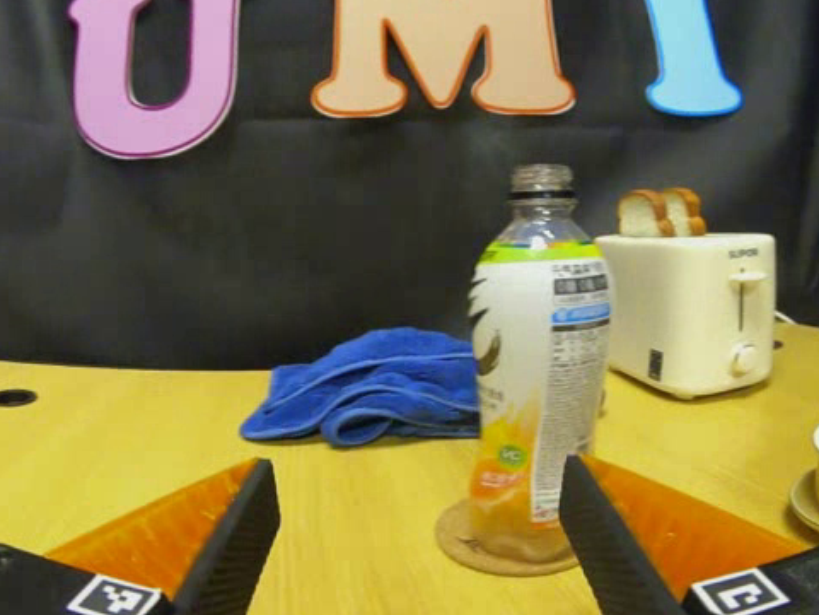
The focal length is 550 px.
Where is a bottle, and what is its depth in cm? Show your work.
Pixel: (543, 272)
Endpoints: (478, 363), (604, 364)
Apparent span = √((604 − 478)² + (364 − 363)²) = 126 px
Actual span ≈ 5.2 cm
Depth = focal length × actual span ÷ apparent span = 550 × 5.2 ÷ 126 = 22.7 cm
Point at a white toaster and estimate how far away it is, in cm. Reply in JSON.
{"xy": [686, 281], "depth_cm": 42.4}
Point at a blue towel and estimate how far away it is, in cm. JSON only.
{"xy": [391, 383], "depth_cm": 40.3}
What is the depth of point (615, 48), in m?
0.746
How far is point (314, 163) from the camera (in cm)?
68.8
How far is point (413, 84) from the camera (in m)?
0.708
